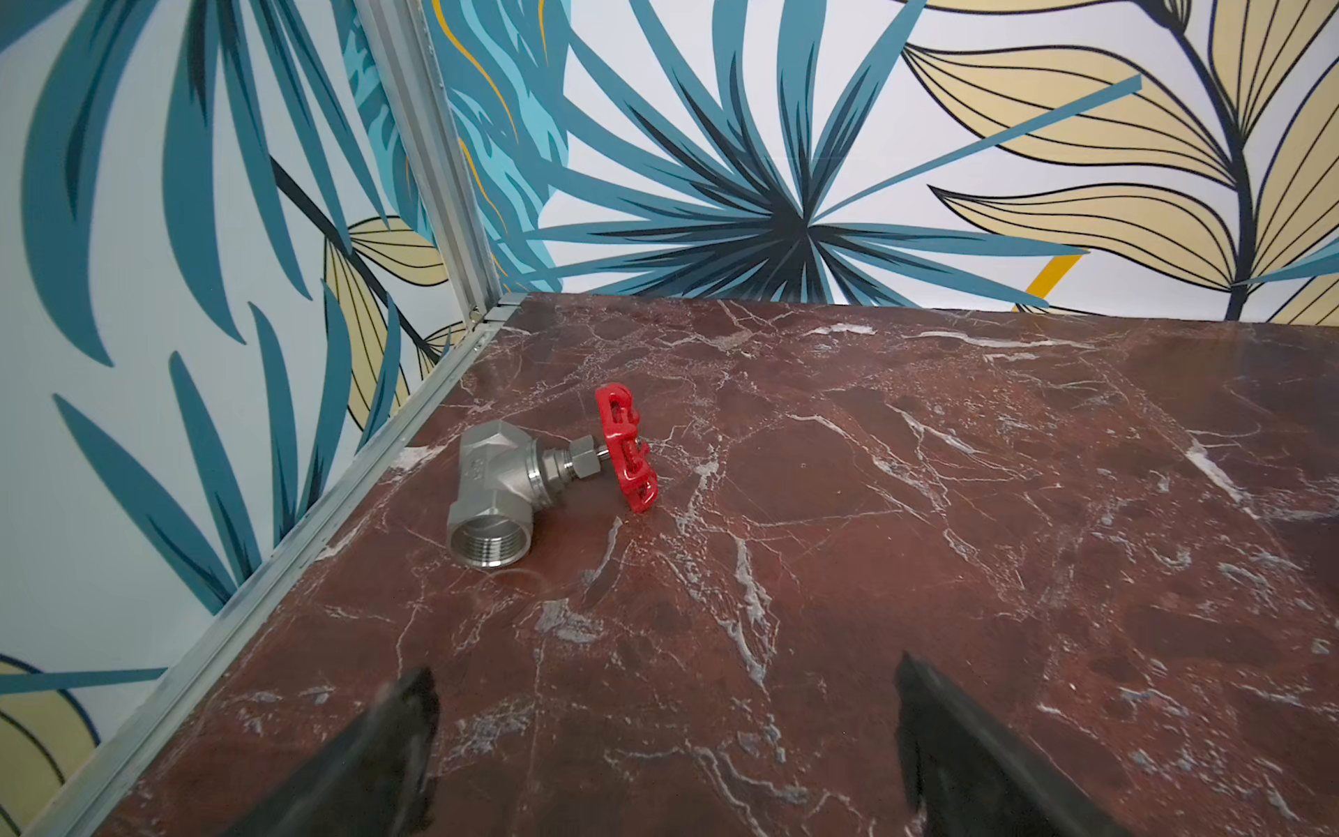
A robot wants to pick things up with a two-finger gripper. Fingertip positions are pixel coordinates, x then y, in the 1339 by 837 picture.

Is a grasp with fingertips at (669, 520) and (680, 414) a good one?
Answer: No

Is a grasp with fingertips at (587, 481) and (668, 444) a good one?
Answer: Yes

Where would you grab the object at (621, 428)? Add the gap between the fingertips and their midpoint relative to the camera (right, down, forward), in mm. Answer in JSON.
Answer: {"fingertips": [[580, 499], [664, 421]], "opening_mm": 63, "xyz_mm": [-21, 19, 235]}

